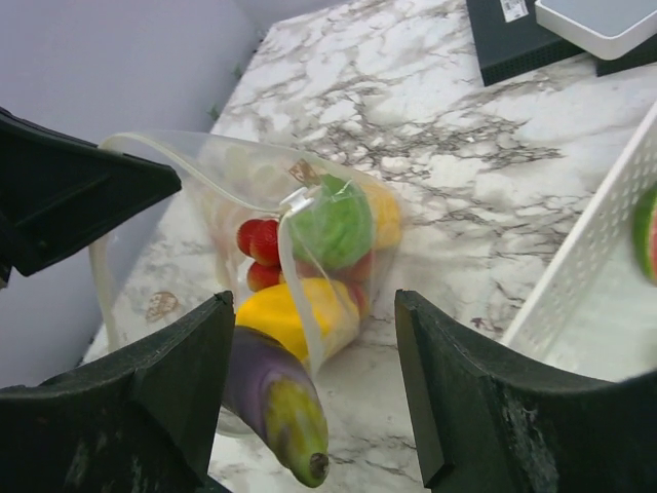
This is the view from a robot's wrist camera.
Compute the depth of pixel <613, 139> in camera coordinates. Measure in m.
0.343 m
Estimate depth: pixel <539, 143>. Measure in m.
0.376 m
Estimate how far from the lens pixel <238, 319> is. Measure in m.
0.302 m
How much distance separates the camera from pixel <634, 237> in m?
0.290 m
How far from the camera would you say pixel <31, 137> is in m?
0.176 m
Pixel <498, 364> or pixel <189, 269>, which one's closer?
Pixel <498, 364>
